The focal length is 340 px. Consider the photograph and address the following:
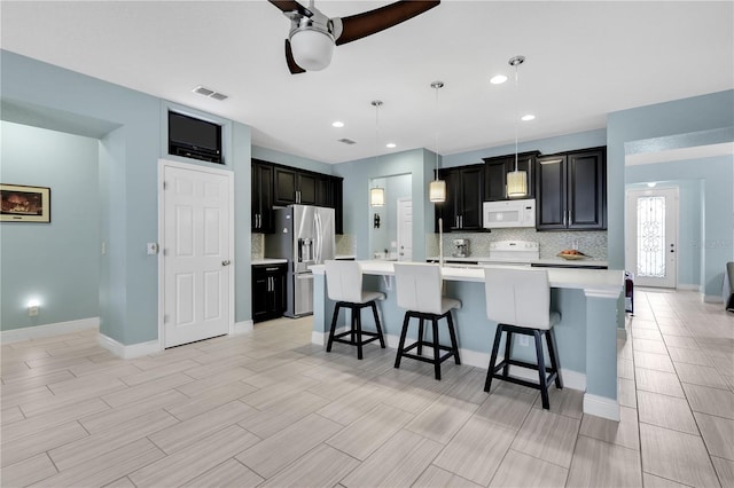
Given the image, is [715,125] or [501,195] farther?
[501,195]

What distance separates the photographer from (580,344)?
2.66m

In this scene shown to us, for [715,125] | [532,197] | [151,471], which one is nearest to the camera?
[151,471]

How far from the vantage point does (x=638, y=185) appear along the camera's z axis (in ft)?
26.3

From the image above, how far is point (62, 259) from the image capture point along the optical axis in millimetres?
4469

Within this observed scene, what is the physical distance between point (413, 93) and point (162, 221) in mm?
2999

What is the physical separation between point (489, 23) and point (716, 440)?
2.98m

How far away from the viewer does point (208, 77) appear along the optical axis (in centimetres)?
320

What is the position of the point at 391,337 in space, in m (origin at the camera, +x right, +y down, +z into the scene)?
(0.27, 1.02, 3.74)

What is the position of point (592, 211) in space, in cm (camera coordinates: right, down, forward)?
(308, -45, 470)

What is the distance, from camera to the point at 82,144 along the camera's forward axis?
465 cm

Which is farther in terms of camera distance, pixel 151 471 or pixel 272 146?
pixel 272 146

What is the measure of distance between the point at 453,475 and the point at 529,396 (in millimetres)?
1157

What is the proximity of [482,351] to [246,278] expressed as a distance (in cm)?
305

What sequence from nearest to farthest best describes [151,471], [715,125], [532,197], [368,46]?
1. [151,471]
2. [368,46]
3. [715,125]
4. [532,197]

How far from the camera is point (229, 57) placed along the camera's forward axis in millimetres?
2857

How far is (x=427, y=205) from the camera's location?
19.0 ft

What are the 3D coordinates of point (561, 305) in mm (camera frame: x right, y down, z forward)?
(1542, 487, 2730)

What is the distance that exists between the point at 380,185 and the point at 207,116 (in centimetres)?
395

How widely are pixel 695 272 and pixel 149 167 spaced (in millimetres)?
10383

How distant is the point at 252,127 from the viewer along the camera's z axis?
4.65 m

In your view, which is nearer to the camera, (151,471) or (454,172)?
(151,471)

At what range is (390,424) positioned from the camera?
2.21 metres
